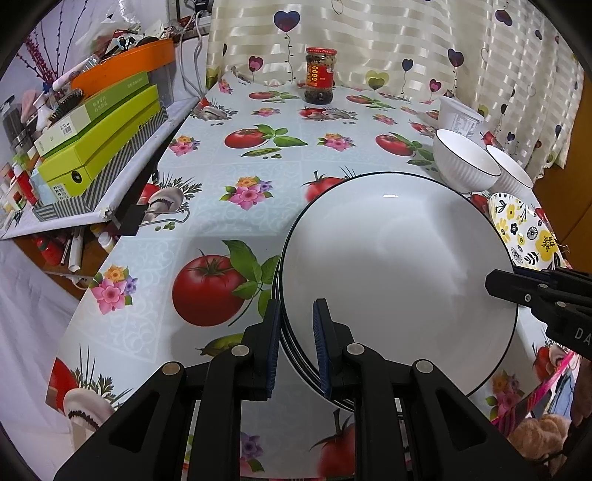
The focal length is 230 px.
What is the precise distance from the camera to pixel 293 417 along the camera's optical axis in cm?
12.5

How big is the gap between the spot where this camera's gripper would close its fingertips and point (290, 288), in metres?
0.011

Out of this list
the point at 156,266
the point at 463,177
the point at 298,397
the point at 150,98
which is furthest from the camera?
the point at 150,98

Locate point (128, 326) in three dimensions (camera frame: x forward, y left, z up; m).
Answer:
(0.152, 0.146, -0.068)

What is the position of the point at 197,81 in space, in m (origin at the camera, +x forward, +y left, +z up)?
(0.487, 0.284, 0.486)

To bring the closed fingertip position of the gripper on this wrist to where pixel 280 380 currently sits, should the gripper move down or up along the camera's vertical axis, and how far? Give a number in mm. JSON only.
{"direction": "down", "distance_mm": 58}

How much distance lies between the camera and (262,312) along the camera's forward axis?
0.171 metres

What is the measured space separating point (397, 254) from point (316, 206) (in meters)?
0.075

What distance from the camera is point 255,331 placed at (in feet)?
0.305

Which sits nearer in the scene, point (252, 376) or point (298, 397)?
point (252, 376)

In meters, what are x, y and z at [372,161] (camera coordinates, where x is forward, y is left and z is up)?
(0.292, -0.110, 0.123)

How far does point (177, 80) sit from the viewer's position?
0.473 m

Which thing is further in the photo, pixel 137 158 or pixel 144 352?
pixel 137 158

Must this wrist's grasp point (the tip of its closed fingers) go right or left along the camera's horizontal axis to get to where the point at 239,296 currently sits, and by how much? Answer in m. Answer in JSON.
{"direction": "left", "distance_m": 0.044}

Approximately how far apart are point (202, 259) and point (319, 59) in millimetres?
442

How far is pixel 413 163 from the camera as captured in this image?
301 millimetres

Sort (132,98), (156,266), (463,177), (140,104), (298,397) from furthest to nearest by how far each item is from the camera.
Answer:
(140,104), (132,98), (463,177), (156,266), (298,397)

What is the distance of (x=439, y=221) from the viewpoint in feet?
0.543

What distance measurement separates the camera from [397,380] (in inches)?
2.44

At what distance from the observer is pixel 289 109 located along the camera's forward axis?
405 mm

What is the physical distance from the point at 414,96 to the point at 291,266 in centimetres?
73.7

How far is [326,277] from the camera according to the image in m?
0.152

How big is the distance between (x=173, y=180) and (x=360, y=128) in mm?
321

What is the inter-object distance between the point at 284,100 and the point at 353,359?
1.746 feet

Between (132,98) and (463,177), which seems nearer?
(463,177)

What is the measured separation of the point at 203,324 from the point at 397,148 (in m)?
0.369

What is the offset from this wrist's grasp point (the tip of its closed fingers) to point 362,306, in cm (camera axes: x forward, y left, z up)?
(1.8, -4.7, -0.6)
